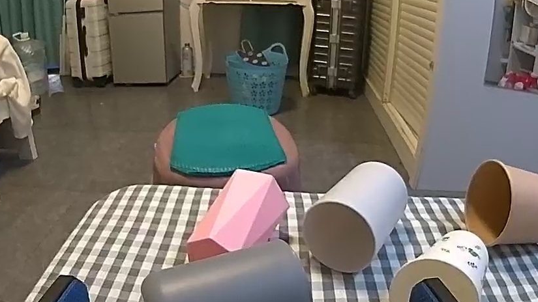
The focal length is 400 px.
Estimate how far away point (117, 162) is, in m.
1.644
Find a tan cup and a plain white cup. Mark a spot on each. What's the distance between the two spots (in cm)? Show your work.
Tan cup: at (517, 204), depth ≈ 30.9 cm
Plain white cup: at (354, 224), depth ≈ 31.4 cm
Offset in the image plane ≈ 16.3 cm
Depth offset = 31.4 - 30.9 = 0.5 cm
Straight-line distance = √(offset in the image plane² + depth offset²) = √(16.3² + 0.5²) = 16.3 cm
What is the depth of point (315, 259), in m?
0.357
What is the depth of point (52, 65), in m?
2.970
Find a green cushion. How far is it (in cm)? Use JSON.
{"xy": [227, 149], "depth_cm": 66.8}
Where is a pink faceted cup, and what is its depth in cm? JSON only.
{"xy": [240, 214], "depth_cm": 33.2}
